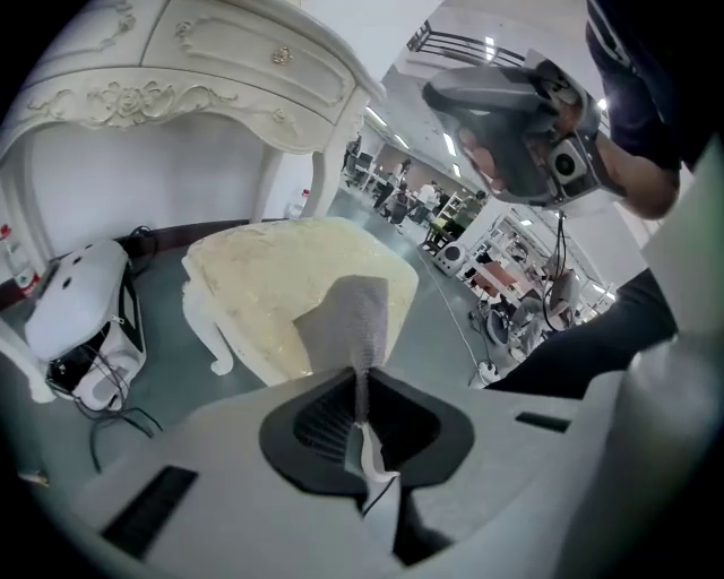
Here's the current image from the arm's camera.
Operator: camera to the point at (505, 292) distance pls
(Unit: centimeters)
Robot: 228.6 cm from the camera.
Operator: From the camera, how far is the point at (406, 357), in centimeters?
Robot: The point at (406, 357) sits about 78.8 cm away.
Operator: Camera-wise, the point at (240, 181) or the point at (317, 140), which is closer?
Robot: the point at (317, 140)
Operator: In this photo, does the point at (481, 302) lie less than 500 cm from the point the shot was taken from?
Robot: Yes.
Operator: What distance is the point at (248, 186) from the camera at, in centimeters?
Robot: About 59.0 cm from the camera.
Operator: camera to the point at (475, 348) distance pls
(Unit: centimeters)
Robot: I'd say 110.8 cm.
